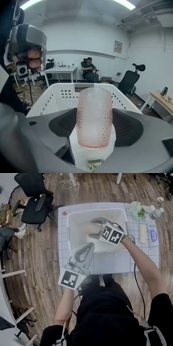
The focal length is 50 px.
(1) Let me know whether the spot at pixel <64, 52> is farther from the camera than 1 meter. Answer yes or no.
Solution: Yes.
(2) How far do you reckon the spot at pixel <56, 66> is from the spot at pixel <69, 69>?
Solution: 1.11 meters.
(3) Would you say the spot at pixel <107, 39> or the white perforated plastic basket seen at <60, 96> is farther from the camera?
Solution: The spot at pixel <107, 39>.
(4) How far away from the viewer does the spot at pixel <56, 66> sit?
Solution: 2.23 meters.
(5) distance camera the spot at pixel <97, 53>
Solution: 2.04 meters.
(6) By how much does the camera's distance to the spot at pixel <56, 53> exceed its distance to the spot at pixel <69, 69>?
Solution: 0.28 meters.
(7) Is the spot at pixel <116, 62> more distant from the camera than 4 meters? Answer yes or no.
Solution: No.
(8) how far is the white perforated plastic basket seen at <60, 96> from the spot at pixel <64, 52> in real life
Solution: 2.48 meters.
